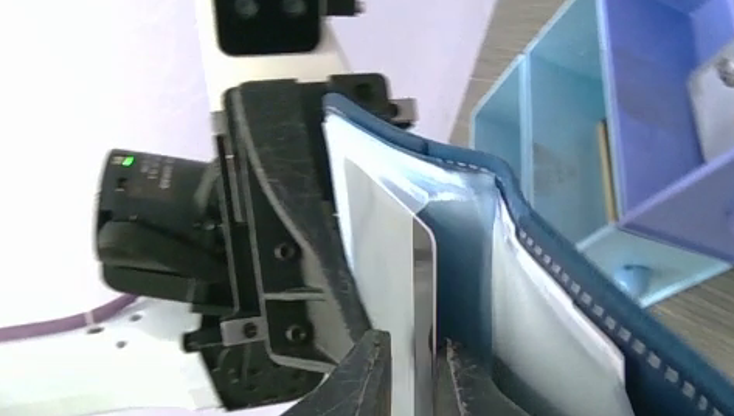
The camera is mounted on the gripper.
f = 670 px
For this image, is the pale card near x=384, y=242 less than 9 centimetres away from the camera? (Y/N) -> N
Calculate the distance from the point at x=304, y=137 to the pale card near x=384, y=242. Roughly is fine. Use a full sentence. -> The Euclidean distance from the point at x=304, y=137 to the pale card near x=384, y=242 measures 10 centimetres.
How far into the scene is the point at x=489, y=27, counting from the camera? Roughly is fine. Use a full sentence. -> The estimated depth of the point at x=489, y=27 from the camera is 70 centimetres.
Camera-to-point at x=706, y=331 range? Roughly is fine. Use a full sentence. -> The camera is separated from the point at x=706, y=331 by 32 centimetres.
Need depth of the point at x=188, y=126 from the camera. Roughly is fine. Use a full sentence. -> By my estimate, the point at x=188, y=126 is 74 centimetres from the camera.
Can you tell how far the point at x=218, y=52 is from the camera? Roughly is fine. Use a full sentence. -> From the lens, the point at x=218, y=52 is about 27 centimetres away.
Please estimate how far the point at x=188, y=126 lies from the point at x=143, y=131. Roughly is fine. Use a full sentence. -> Taking depth into account, the point at x=188, y=126 and the point at x=143, y=131 are 5 centimetres apart.
